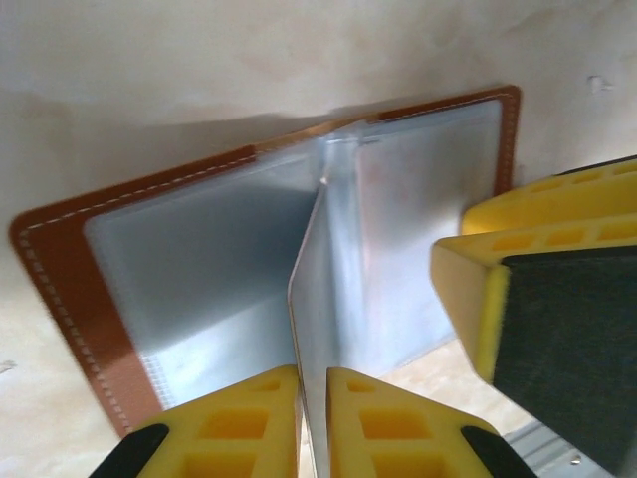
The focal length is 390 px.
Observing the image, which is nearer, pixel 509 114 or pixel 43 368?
pixel 43 368

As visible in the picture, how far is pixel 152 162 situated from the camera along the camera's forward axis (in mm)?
104

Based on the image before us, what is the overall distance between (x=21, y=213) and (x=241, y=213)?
5.6 cm

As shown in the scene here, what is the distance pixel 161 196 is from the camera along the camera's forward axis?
0.11 metres

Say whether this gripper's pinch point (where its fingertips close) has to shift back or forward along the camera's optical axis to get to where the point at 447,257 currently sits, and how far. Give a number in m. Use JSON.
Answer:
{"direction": "forward", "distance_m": 0.021}

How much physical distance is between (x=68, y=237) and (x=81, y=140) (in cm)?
2.6

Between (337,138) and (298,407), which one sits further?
(337,138)

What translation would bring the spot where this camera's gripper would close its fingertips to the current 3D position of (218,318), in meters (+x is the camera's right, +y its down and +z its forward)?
(-0.032, -0.009, 0.035)

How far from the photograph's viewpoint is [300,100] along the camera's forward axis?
4.43 inches

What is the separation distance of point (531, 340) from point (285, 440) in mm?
63

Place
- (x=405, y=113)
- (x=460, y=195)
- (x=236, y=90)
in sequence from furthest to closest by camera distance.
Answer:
(x=460, y=195) → (x=405, y=113) → (x=236, y=90)

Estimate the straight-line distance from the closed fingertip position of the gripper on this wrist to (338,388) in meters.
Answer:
0.02

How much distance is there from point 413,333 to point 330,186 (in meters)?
0.08

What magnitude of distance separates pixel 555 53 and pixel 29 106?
16.7 cm

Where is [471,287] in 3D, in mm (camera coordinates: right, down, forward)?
(41, 12, 100)

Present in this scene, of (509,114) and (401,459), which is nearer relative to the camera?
(401,459)

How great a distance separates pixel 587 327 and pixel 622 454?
0.03 m

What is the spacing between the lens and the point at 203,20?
95 millimetres

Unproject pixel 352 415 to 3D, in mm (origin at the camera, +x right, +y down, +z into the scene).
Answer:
(7, 30, 67)

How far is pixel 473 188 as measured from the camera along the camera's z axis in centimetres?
14.9

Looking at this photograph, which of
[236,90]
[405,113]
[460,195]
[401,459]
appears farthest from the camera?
[460,195]

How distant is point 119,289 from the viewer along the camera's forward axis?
0.11 m

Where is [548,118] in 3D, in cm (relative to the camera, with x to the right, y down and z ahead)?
(9.4, -4.9, 15.3)

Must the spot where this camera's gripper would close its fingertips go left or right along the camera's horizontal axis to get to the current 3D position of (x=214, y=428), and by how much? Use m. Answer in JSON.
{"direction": "left", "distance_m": 0.018}

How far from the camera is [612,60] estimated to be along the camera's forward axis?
154mm

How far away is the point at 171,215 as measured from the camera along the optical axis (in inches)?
4.37

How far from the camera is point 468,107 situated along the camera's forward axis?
0.13 m
